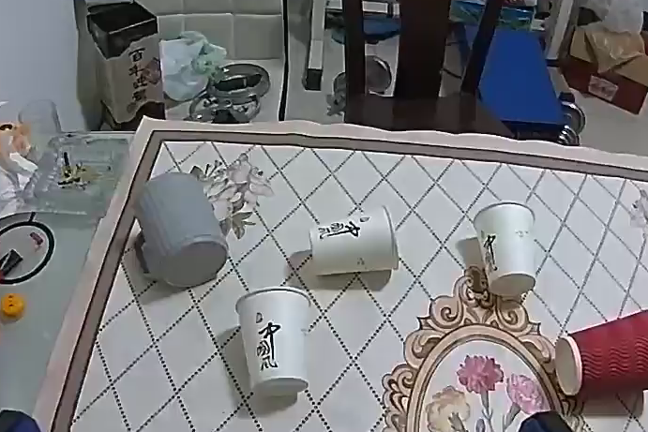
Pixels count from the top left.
Is the grey ribbed plastic cup wider than 5 centimetres across? True or false?
true
left or right: which way must the grey ribbed plastic cup shift to be centred horizontally in the frame?
right
